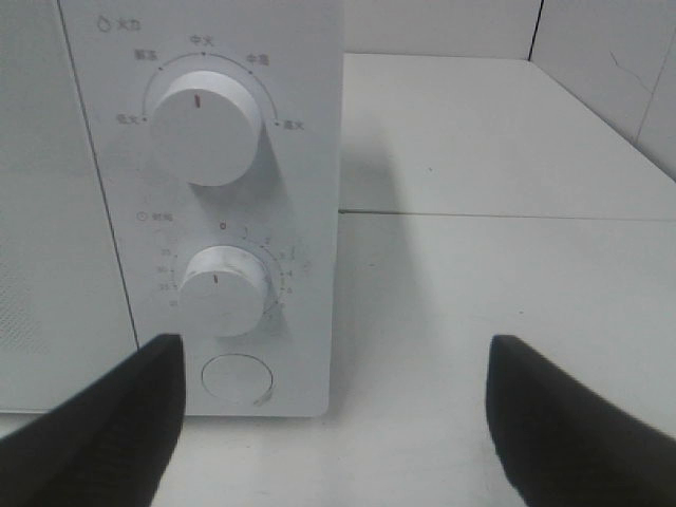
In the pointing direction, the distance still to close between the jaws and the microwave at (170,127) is 8.3 centimetres.
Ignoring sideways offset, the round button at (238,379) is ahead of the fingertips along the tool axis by 12.6 centimetres.
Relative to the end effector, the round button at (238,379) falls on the left.
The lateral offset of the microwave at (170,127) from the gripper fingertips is 5.6 centimetres left.
